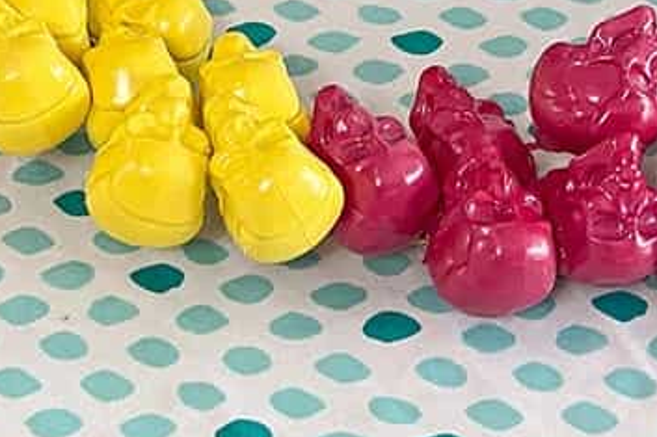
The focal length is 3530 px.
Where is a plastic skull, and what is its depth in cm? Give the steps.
Pixel: (153, 172)
Edge pixels: (136, 244), (160, 43)
Size in the image = √((160 - 136)² + (244 - 43)²) = 202 px
Actual size ≈ 7.2 cm
Distance from the camera = focal length · actual size / size in the image = 3530 · 7.2 / 202 = 125.8 cm
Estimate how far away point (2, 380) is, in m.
1.217
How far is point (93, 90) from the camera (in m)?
1.301
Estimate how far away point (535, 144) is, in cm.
130.2
